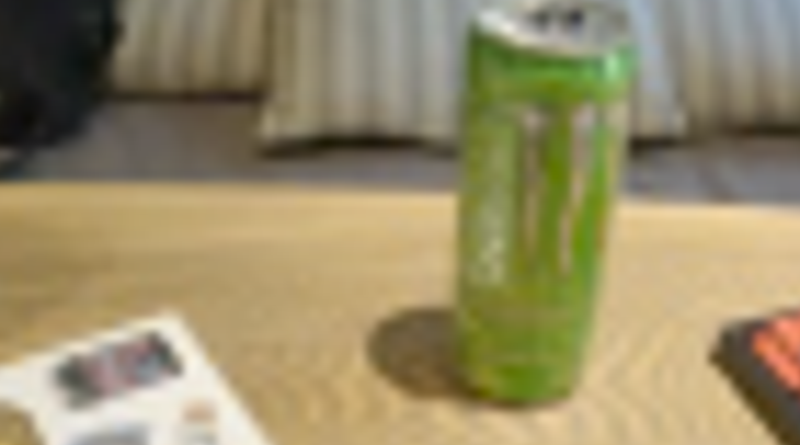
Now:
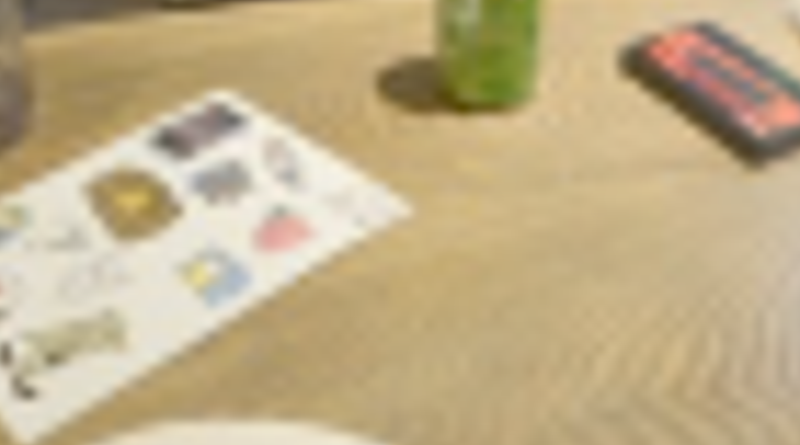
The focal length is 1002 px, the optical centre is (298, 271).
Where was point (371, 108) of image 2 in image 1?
[352, 374]
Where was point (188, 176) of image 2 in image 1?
[74, 436]
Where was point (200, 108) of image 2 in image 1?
[132, 336]
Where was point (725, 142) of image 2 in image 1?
out of view
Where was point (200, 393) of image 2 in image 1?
out of view
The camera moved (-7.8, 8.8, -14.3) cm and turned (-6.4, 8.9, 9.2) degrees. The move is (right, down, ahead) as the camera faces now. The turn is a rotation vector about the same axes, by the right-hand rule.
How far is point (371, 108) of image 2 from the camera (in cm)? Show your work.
Match in image 1: (352, 374)
Lens distortion: small
Without the rotation = (352, 374) rotated by (6.4, -8.9, -9.2) degrees = (203, 265)
Disparity in x = 203 - 371 = -168 px
Pixels from centre = 203 - 298 = -95 px
Depth = (focal length * move right - pixels from centre * move ahead) / disparity = (1002 * (-7.8) - (-95) * (-14.3)) / (-168) = (-7815.6 - 1358.5) / (-168) = -9174.1 / (-168) = 54.6 cm
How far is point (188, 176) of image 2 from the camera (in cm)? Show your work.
Match in image 1: (74, 436)
Lens distortion: small
Without the rotation = (74, 436) rotated by (6.4, -8.9, -9.2) degrees = (-70, 375)
Disparity in x = -70 - 188 = -258 px
Pixels from centre = -70 - 298 = -368 px
Depth = (focal length * move right - pixels from centre * move ahead) / disparity = (1002 * (-7.8) - (-368) * (-14.3)) / (-258) = (-7815.6 - 5262.4) / (-258) = -13078 / (-258) = 50.7 cm
